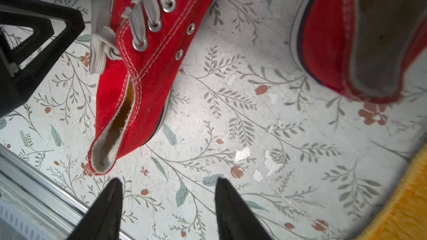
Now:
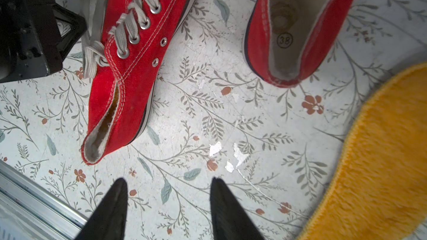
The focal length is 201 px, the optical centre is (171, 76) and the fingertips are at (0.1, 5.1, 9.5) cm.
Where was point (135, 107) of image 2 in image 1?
[152, 108]
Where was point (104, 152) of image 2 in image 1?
[115, 160]
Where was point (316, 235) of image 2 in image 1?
out of view
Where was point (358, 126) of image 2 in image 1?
out of view
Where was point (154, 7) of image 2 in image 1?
out of view
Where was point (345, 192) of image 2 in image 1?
[405, 221]
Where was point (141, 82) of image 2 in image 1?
[161, 79]
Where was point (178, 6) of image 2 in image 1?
out of view
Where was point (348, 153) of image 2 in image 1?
[416, 176]
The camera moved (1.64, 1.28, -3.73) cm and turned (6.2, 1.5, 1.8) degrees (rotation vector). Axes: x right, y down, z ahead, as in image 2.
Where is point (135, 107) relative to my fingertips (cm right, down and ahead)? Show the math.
Match in image 1: (152, 108)
Lens distortion: small
Corrected for the turn = (152, 108) rotated by (-6.2, -1.5, -1.8) degrees = (148, 132)
Disparity in y = 132 − 107 = 25 px
Pixels from centre = 132 − 76 = 56 px
Depth = (focal length × move down − pixels from centre × move ahead) / disparity = (201 × 1.28 − 56 × (-3.73)) / 25 = (257.28 − (-208.88)) / 25 = 466.16 / 25 = 18.6 cm
Right of the camera ≈ -3.3 cm
Down from the camera ≈ 2.7 cm
From the fingertips = (right, down, depth) − fingertips = (-3.3, 2.7, 18.6) − (0.1, 5.1, 9.5) = (-3.4, -2.4, 9.1) cm
Between the fingers? no
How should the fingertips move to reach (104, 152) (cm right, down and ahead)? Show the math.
Match in image 1: (115, 160)
Lens distortion: small
Corrected for the turn = (115, 160) rotated by (-6.2, -1.5, -1.8) degrees = (109, 190)
Disparity in y = 190 − 152 = 38 px
Pixels from centre = 190 − 76 = 114 px
Depth = (focal length × move down − pixels from centre × move ahead) / disparity = (201 × 1.28 − 114 × (-3.73)) / 38 = (257.28 − (-425.22)) / 38 = 682.5 / 38 = 18.0 cm
Right of the camera ≈ -5.9 cm
Down from the camera ≈ 6.4 cm
From the fingertips = (right, down, depth) − fingertips = (-5.9, 6.4, 18.0) − (0.1, 5.1, 9.5) = (-6.0, 1.3, 8.5) cm
Between the fingers? no
